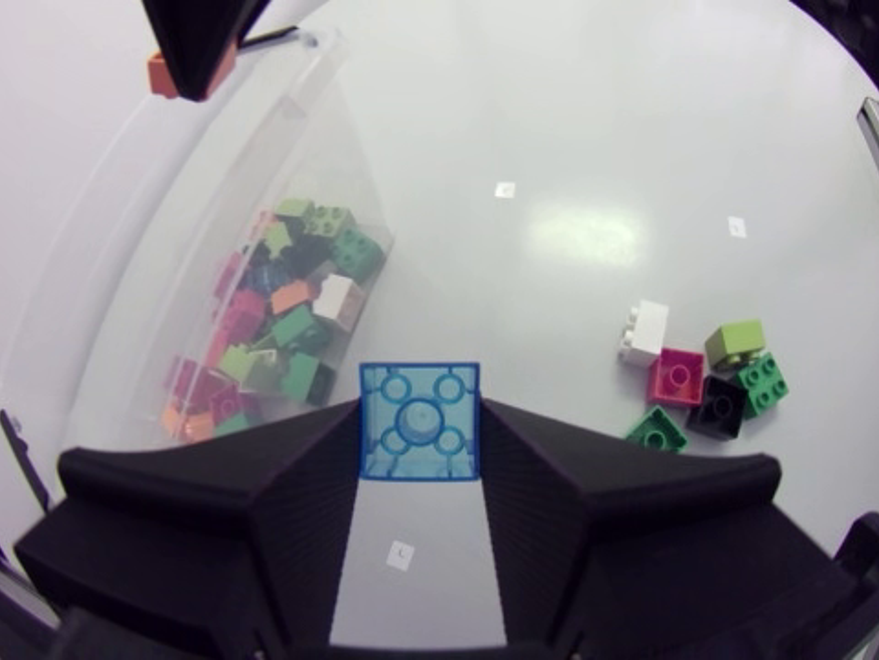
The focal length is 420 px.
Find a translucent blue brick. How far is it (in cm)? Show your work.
Position in the image: (420, 420)
Edge pixels: (420, 363), (420, 481)
Span in the image = 481 − 363 = 118 px
True span ≈ 3.3 cm
Distance from the camera = focal length × true span ÷ span in the image = 420 × 3.3 ÷ 118 = 11.7 cm
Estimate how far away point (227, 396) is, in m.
0.181
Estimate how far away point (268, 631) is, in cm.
4.0
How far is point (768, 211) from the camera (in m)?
0.246
